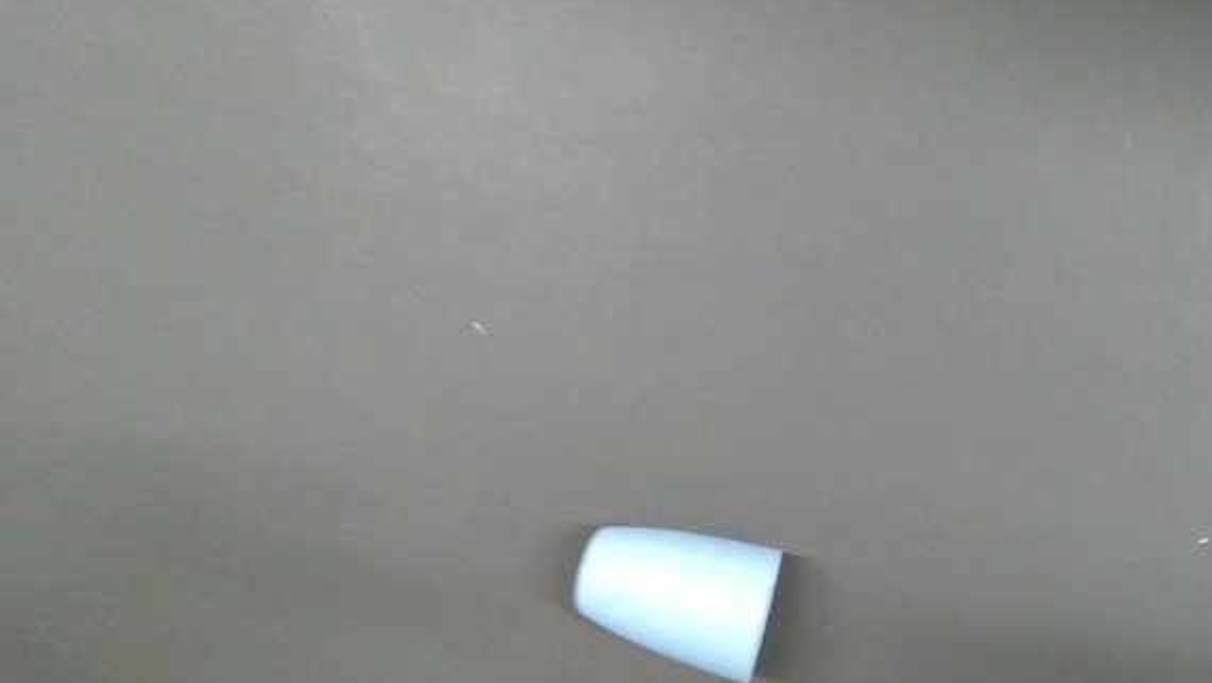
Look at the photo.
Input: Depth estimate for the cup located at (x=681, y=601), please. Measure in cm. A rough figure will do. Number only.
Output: 44
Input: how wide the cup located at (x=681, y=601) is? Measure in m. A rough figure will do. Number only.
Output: 0.07
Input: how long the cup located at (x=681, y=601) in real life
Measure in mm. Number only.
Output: 112
